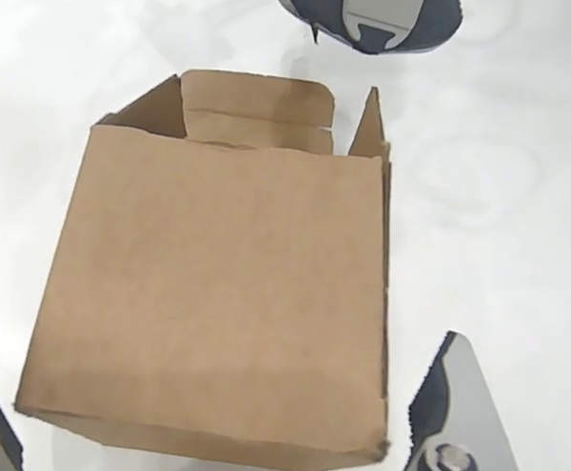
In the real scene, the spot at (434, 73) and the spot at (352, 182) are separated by 174 millimetres, point to point.
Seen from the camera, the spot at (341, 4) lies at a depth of 144 millimetres.
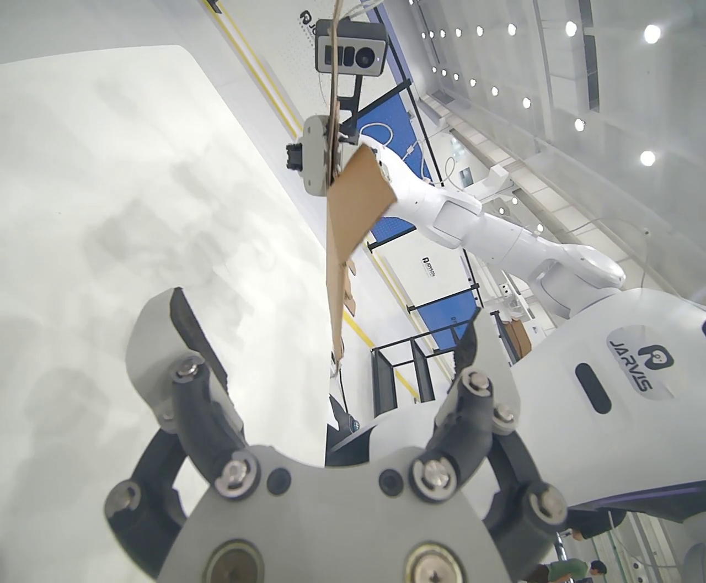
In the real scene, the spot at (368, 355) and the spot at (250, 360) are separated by 2024 millimetres, point to point.
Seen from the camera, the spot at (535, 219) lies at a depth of 4796 millimetres.
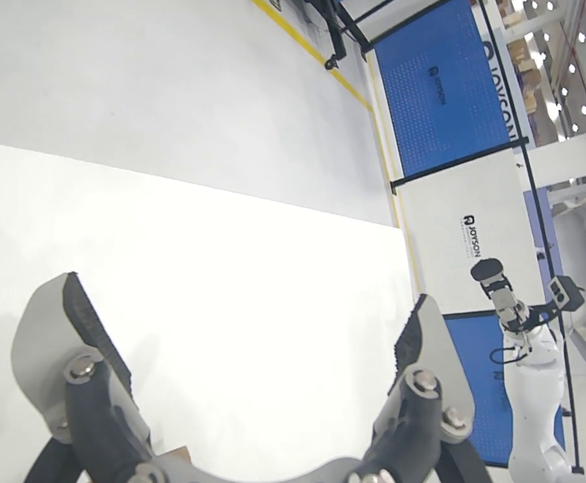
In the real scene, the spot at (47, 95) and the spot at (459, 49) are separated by 3490 millimetres, point to point.
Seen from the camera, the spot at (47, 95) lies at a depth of 776 millimetres.
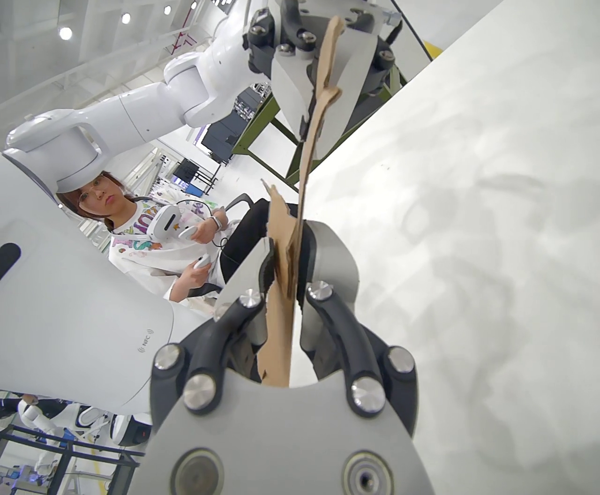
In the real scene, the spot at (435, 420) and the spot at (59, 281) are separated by 466 millimetres, point to point.
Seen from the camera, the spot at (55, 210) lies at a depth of 299 millimetres.
